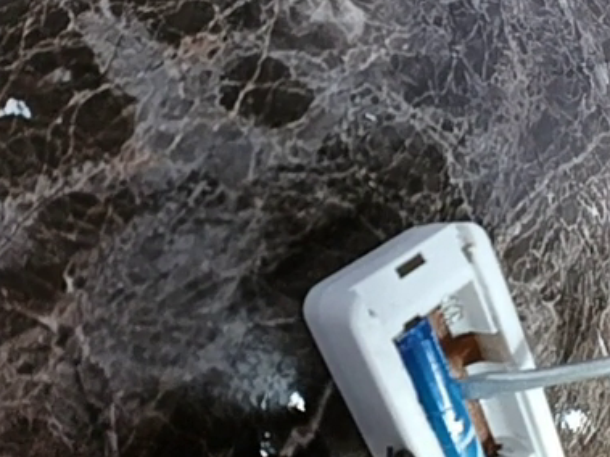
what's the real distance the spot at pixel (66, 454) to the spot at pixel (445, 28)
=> 12.7 cm
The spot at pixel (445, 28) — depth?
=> 13.1 cm
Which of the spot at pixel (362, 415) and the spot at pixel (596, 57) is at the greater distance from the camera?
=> the spot at pixel (596, 57)
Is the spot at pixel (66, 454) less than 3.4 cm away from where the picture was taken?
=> no
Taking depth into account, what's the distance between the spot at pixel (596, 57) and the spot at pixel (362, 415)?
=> 15.0 cm
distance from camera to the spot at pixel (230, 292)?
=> 9.9 cm
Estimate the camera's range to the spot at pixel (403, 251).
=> 9.9 cm
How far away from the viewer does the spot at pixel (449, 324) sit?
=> 10.3 cm
